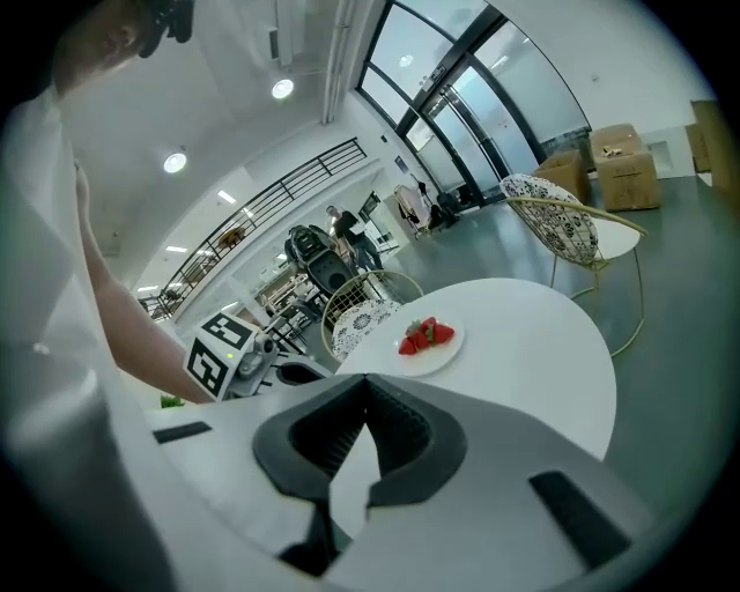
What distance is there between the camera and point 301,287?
4.45 metres

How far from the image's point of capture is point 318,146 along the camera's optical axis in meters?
4.04

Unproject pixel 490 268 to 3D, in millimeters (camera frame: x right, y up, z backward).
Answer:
(1350, 249, -1706)

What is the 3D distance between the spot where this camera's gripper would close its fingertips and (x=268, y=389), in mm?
131

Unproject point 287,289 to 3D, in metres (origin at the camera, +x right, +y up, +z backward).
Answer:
(-2.173, 0.044, -4.416)

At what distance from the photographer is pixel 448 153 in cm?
288.7

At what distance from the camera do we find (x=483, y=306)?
11.24 inches

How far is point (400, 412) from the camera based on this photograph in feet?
0.22

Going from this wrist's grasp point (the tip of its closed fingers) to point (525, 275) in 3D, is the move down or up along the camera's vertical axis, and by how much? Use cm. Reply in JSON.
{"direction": "up", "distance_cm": 19.6}

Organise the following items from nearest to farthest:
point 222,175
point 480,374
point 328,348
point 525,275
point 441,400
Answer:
1. point 441,400
2. point 480,374
3. point 328,348
4. point 525,275
5. point 222,175

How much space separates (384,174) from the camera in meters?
4.37

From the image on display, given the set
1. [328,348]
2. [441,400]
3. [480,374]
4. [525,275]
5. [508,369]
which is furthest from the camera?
[525,275]

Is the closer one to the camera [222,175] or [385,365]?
[385,365]

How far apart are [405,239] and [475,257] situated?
2.77m

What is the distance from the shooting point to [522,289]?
0.25 metres

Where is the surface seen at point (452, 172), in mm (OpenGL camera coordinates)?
(1872, 2652, -3262)

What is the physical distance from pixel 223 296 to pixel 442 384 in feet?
18.03

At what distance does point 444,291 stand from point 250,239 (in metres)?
4.88

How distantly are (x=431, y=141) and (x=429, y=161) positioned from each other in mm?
513

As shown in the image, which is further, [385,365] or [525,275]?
[525,275]

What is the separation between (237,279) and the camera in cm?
400.3

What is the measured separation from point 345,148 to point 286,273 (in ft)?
12.88

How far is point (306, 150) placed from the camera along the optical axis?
157.05 inches

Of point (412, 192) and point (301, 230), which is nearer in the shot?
point (301, 230)

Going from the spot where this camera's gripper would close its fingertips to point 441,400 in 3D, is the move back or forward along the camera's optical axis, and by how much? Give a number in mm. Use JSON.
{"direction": "back", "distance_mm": 42}

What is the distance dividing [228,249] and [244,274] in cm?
93.0

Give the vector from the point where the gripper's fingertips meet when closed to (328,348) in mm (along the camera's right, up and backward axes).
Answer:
(-186, -223, -703)
